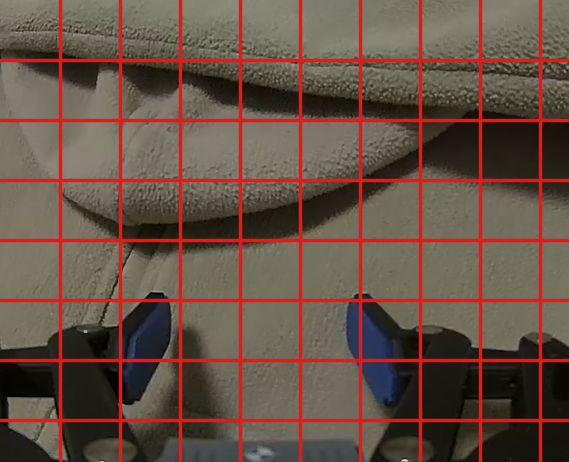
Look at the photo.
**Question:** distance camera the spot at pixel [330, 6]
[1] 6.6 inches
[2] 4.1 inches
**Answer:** 1

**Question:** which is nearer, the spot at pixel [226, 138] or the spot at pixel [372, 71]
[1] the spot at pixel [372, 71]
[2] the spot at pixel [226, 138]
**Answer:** 1

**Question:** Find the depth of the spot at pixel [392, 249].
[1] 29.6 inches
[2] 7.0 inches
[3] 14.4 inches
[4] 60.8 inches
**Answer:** 2

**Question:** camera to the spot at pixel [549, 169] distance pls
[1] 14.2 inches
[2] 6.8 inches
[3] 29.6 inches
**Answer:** 2

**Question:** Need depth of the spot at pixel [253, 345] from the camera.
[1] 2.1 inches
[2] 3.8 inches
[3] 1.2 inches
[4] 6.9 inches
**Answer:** 4

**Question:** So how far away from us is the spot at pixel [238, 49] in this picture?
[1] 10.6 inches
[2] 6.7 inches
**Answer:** 2

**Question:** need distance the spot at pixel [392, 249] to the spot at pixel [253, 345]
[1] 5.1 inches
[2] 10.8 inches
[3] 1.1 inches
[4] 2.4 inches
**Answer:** 4

